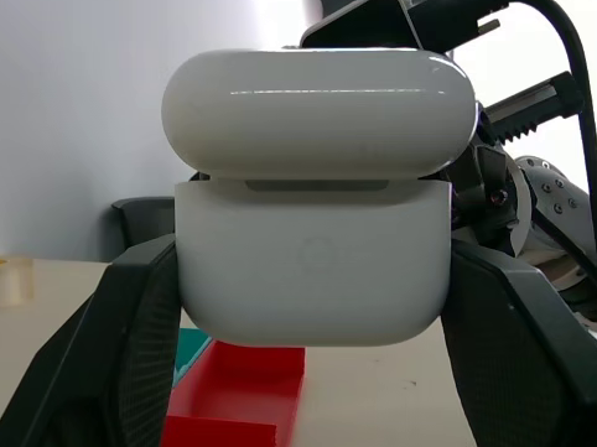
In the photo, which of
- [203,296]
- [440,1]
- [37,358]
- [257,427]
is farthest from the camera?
[257,427]

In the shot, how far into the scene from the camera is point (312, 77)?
7.4cm

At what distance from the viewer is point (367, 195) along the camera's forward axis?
0.086 meters

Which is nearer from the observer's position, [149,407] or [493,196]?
[149,407]

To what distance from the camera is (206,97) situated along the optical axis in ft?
0.241

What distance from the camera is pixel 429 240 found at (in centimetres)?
8.5

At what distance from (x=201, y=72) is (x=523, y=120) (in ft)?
0.553

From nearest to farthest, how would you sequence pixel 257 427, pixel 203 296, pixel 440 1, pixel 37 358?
pixel 37 358 → pixel 203 296 → pixel 440 1 → pixel 257 427

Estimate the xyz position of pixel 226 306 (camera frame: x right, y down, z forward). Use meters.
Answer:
(-0.013, 0.015, 0.086)

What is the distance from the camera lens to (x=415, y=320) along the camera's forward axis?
0.086 meters

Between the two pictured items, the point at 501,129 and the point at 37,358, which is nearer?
the point at 37,358

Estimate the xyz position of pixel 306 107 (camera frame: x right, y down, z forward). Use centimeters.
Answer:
(0.1, -1.8, 7.4)

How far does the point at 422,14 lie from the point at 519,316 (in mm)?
142

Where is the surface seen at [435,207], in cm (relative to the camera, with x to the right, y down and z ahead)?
(2.4, -0.3, 8.5)

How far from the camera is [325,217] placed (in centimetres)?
8.6

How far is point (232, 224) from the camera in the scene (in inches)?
3.34

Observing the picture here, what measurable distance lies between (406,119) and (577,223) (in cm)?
21.7

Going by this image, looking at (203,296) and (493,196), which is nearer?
(203,296)

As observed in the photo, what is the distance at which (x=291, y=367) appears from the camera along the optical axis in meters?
0.424

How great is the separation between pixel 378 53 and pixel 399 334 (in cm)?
4.8

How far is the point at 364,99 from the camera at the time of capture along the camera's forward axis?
7.4 centimetres

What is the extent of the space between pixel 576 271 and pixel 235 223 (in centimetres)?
24.0

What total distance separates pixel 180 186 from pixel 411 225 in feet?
0.137
